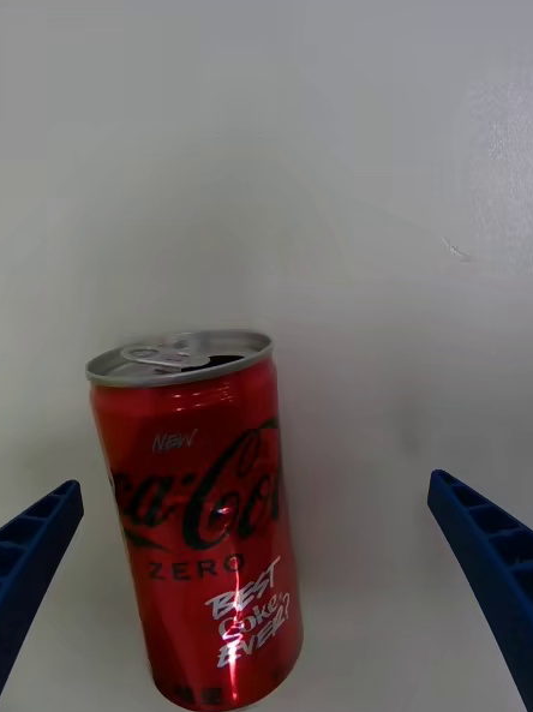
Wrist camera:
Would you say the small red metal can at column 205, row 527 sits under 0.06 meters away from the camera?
nope
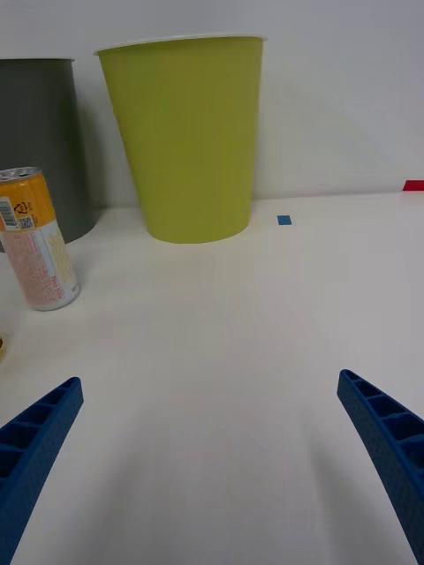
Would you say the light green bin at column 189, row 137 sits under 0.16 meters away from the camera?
nope
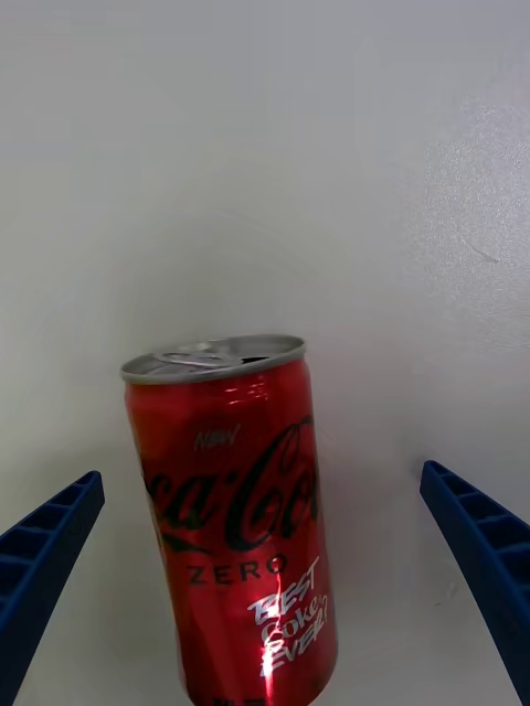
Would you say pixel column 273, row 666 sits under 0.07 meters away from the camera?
nope
